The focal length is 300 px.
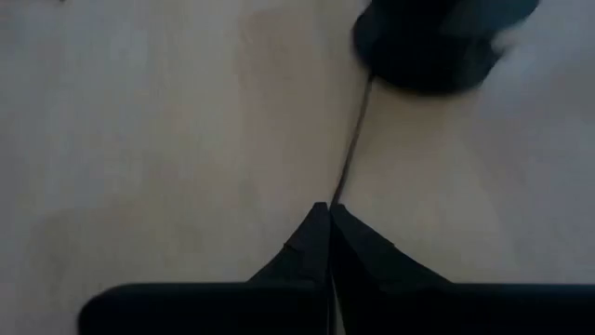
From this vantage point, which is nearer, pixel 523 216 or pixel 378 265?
pixel 378 265

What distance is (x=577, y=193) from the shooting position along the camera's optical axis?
98mm

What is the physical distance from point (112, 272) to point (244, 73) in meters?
0.087

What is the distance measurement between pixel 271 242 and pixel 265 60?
0.252 ft

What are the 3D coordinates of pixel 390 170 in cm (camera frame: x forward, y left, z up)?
(10.6, -3.1, 0.0)

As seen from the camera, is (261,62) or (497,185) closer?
(497,185)

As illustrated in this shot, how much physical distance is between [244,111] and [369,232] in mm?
67

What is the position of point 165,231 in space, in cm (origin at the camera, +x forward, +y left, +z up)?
(10.0, 4.5, -2.0)

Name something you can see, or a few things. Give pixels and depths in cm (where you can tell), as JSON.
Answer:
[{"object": "puck", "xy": [423, 46], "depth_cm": 11.7}, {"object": "thin wire", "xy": [337, 194]}]

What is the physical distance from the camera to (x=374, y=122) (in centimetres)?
11.4

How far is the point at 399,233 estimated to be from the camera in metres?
0.097

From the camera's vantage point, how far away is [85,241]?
0.100m

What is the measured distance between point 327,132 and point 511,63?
8.1cm

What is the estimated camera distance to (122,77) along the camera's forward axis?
0.418ft

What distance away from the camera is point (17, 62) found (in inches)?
5.18

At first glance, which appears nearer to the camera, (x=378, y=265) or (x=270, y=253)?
(x=378, y=265)

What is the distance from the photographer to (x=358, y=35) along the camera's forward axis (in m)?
0.128

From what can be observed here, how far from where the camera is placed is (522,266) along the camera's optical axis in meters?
0.091
